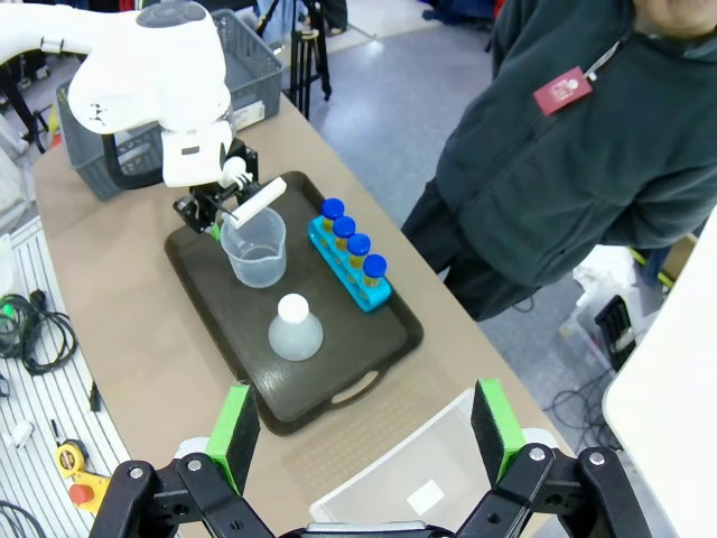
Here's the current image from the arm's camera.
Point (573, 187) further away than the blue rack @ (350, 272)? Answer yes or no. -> No
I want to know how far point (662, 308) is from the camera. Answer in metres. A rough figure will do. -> I'd estimate 0.75 m.
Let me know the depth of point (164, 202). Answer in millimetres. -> Somewhere near 705 mm.
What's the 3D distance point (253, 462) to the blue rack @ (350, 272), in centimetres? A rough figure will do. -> Approximately 33 cm.
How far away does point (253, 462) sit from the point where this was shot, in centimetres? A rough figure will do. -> 55 cm.
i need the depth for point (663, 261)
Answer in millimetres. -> Close to 1763 mm.
